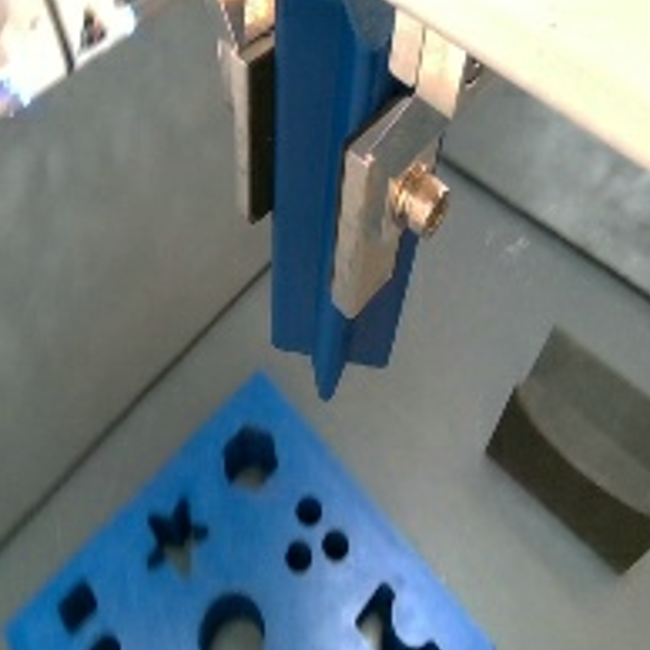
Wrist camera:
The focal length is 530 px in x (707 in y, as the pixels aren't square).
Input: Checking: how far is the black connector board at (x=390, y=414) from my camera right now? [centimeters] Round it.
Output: No black connector board in view.
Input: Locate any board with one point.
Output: (x=239, y=507)
